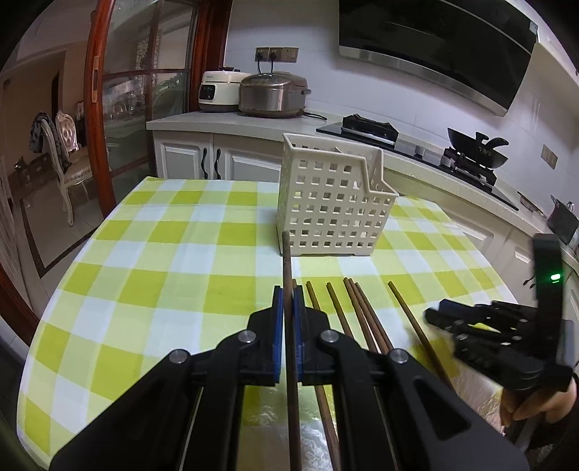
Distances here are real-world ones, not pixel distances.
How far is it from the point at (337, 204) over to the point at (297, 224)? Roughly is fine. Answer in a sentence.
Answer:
I'd say 2 inches.
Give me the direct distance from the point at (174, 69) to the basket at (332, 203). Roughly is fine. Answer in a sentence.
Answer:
The distance is about 53 inches.
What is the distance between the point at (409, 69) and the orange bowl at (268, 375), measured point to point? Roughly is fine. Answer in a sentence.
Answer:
This image doesn't seem to have an orange bowl in it.
